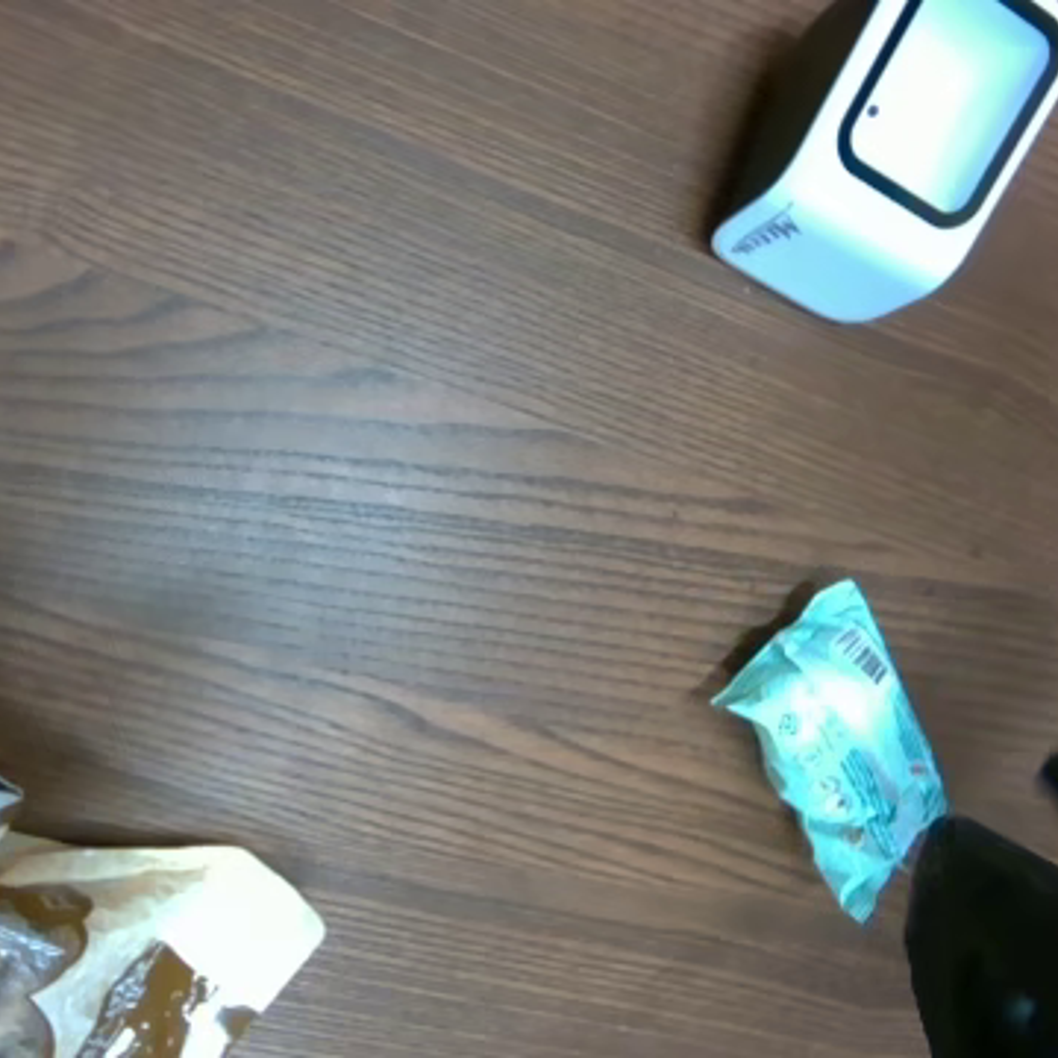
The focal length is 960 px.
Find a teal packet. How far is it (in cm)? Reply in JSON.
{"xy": [818, 695], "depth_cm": 40.2}
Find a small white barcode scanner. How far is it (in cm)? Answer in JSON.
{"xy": [915, 77], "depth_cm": 36.2}
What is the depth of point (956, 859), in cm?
8.4
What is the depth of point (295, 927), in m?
0.349
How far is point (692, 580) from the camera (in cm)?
41.9
